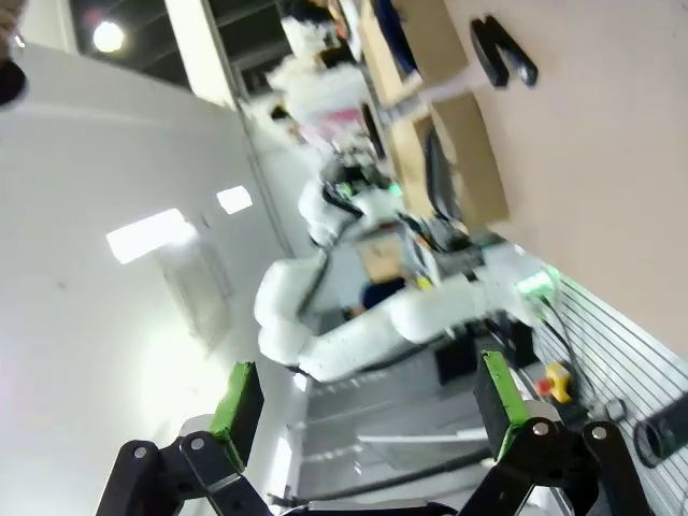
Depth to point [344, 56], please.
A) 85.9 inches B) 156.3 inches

B)

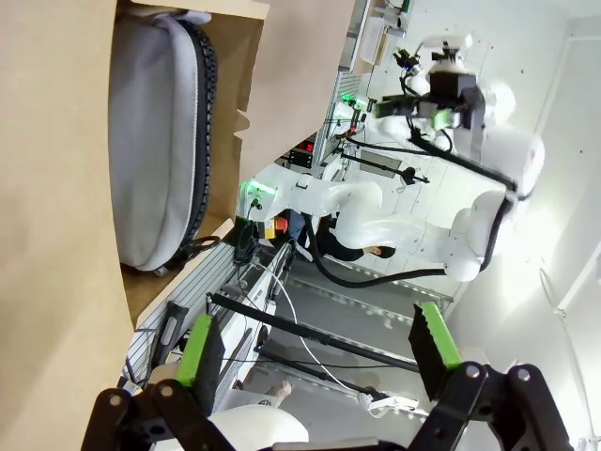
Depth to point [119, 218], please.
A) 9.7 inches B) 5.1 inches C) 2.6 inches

A)

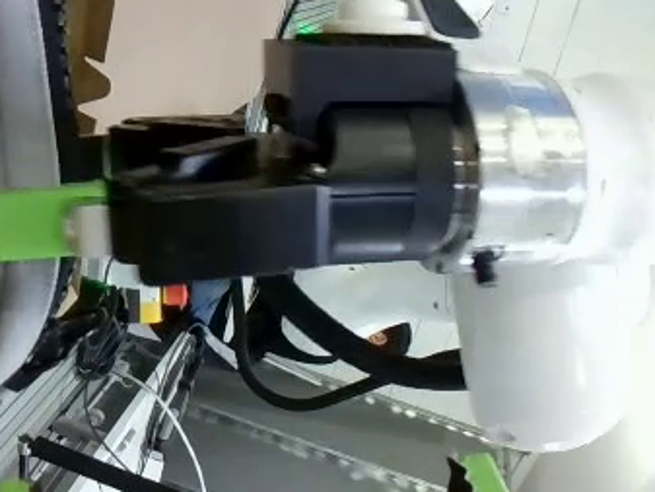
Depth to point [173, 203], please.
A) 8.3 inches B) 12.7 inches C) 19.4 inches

A)

